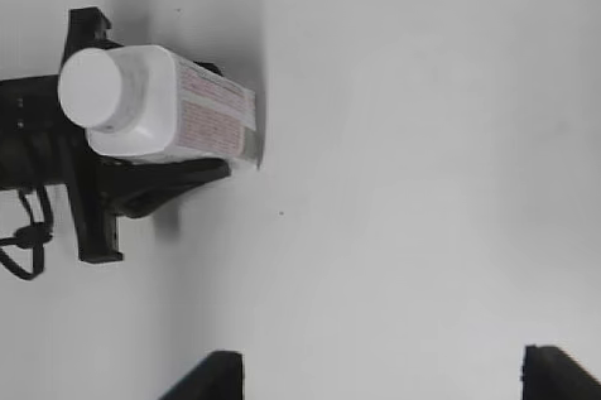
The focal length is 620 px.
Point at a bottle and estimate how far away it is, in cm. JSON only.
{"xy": [173, 105], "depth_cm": 32.1}
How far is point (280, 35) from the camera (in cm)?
41.4
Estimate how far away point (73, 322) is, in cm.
48.2
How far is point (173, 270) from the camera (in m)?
0.448
